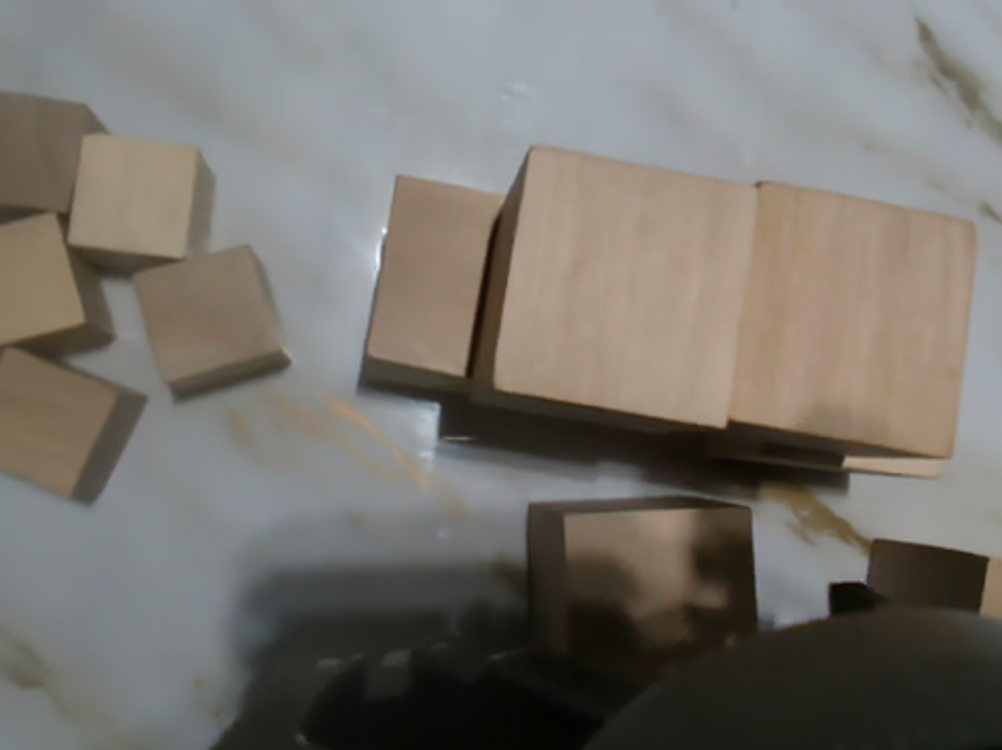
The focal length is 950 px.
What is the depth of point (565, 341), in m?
0.188
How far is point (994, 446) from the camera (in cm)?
30.2
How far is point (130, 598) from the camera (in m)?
0.265
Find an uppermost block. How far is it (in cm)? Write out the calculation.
Pixel: (24, 129)
Endpoints: (17, 215), (38, 98)
Apparent size = √((38 - 17)² + (215 - 98)²) = 119 px
Physical size ≈ 3.0 cm
Distance = focal length · physical size / apparent size = 950 · 3.0 / 119 = 23.9 cm
